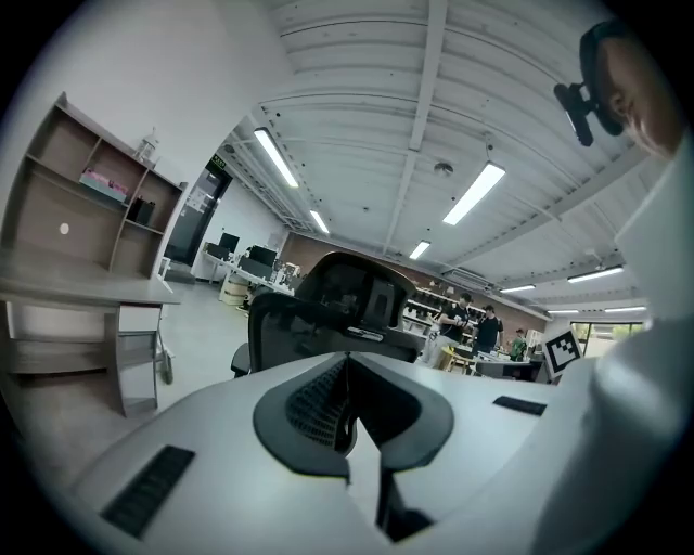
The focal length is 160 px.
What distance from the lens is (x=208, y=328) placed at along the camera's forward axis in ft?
5.690

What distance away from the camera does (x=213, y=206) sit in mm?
3111

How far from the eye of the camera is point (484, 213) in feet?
6.805

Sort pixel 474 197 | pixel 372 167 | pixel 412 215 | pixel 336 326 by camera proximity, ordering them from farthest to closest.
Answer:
pixel 412 215 > pixel 372 167 > pixel 474 197 > pixel 336 326

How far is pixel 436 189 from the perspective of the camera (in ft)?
6.915

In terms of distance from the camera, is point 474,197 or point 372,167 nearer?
point 474,197

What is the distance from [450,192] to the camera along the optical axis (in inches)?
80.30

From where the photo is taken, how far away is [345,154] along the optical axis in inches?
81.81

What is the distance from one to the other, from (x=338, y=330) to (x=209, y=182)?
4.482m

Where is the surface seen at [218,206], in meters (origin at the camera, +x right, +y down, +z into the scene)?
(-3.011, -1.612, 3.167)

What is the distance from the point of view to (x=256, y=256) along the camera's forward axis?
2868 mm

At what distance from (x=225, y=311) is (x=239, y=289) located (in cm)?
64.2

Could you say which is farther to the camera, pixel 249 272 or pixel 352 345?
pixel 249 272

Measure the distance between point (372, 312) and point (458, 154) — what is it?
2.174 metres

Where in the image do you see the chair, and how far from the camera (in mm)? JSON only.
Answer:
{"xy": [332, 304], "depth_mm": 411}

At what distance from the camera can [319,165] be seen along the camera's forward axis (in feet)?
8.104

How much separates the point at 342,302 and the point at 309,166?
2992 millimetres

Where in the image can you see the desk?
(77, 287)

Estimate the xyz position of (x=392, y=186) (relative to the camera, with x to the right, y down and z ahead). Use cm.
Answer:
(76.8, -143.3, 245.3)
